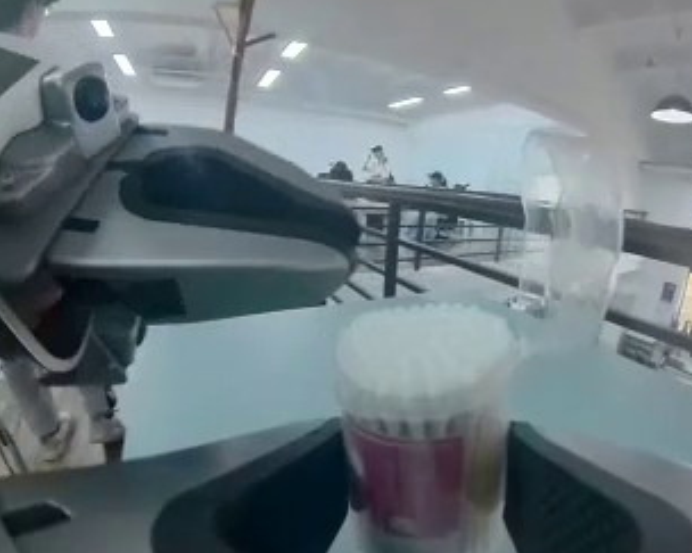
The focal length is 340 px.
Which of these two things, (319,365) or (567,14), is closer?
(319,365)

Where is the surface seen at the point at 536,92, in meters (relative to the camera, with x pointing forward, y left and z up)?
(3.503, -2.290, 2.343)

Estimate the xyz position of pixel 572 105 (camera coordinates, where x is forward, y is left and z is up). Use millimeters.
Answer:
(3726, -3036, 2398)

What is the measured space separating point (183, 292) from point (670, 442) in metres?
0.57

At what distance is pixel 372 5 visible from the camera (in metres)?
2.62

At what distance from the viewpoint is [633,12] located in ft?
7.88

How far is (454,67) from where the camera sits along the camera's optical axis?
3.12 meters

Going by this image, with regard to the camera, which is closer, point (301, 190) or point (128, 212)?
point (128, 212)

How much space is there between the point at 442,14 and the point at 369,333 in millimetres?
3845

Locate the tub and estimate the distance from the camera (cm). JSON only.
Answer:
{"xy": [426, 447], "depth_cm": 7.7}

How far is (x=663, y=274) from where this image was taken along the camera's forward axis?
15.683 ft

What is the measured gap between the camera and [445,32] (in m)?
2.90

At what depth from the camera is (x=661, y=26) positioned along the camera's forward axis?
2.32 meters

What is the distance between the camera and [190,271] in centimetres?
10.5

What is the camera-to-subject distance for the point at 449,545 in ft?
0.29

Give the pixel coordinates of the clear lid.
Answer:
(572,237)

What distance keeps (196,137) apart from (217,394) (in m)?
0.43

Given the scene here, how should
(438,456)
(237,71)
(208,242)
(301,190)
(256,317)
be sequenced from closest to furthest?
(438,456)
(208,242)
(301,190)
(256,317)
(237,71)

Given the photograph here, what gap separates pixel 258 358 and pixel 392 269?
1.07 metres
